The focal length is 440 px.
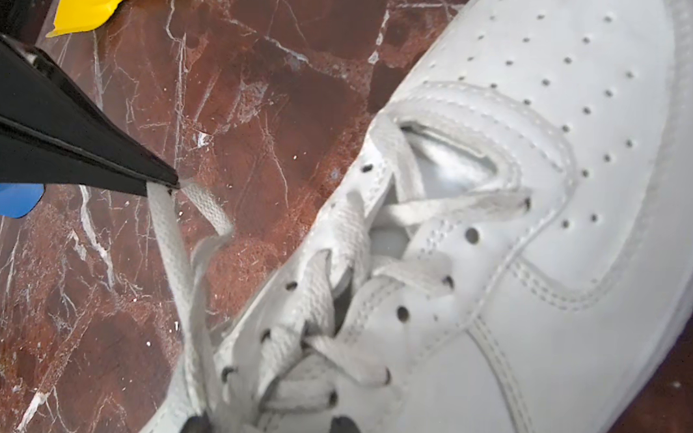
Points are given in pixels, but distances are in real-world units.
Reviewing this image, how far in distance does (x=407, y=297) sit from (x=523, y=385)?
3.4 cm

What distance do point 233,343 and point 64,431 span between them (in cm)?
25.9

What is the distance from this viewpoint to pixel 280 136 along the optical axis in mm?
244

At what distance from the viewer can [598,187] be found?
0.385 feet

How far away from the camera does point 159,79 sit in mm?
313

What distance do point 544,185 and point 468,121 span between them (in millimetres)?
23

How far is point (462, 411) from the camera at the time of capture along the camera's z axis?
11.2 cm

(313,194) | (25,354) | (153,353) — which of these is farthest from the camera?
(25,354)

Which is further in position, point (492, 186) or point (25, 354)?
point (25, 354)

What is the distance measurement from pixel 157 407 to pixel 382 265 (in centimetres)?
20.0

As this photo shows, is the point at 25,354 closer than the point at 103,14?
Yes

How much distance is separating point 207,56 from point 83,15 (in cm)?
18.6

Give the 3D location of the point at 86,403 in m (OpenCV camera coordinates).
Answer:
(-0.173, 0.117, 0.274)

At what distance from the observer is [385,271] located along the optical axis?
0.364 ft

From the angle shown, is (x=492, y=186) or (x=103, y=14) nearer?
(x=492, y=186)

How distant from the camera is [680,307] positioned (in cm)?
13.2

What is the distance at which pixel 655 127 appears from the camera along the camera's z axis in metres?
0.122

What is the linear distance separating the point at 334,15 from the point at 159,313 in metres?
0.195

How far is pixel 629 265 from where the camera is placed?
0.121 meters

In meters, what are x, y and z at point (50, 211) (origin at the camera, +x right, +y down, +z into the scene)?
(-0.261, -0.003, 0.349)

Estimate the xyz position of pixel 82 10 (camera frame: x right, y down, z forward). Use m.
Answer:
(-0.251, -0.184, 0.371)

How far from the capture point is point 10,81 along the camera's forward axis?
114mm

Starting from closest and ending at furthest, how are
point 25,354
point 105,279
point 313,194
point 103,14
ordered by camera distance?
point 313,194
point 105,279
point 25,354
point 103,14
